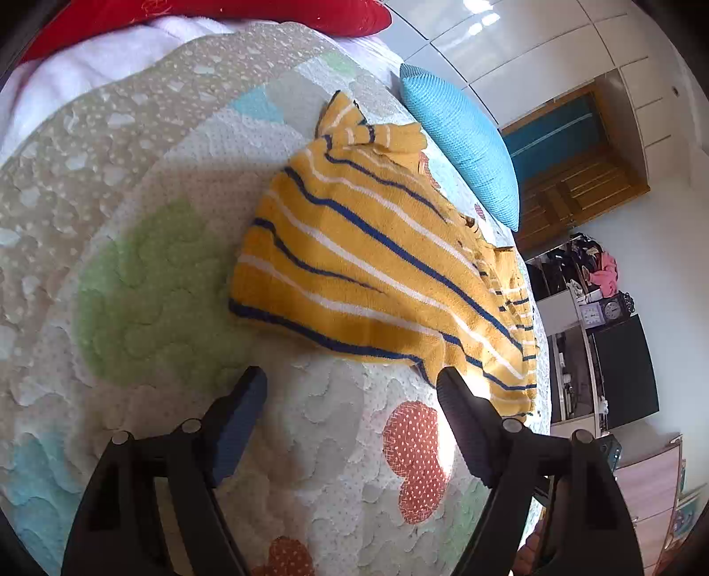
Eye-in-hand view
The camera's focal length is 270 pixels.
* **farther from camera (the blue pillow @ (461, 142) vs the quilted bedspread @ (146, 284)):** the blue pillow
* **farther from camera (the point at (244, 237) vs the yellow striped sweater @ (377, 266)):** the yellow striped sweater @ (377, 266)
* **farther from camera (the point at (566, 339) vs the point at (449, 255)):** the point at (566, 339)
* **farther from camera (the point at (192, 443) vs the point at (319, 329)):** the point at (319, 329)
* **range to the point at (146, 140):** 10 centimetres
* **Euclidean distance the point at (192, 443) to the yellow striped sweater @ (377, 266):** 13 centimetres
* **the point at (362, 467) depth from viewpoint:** 13 centimetres
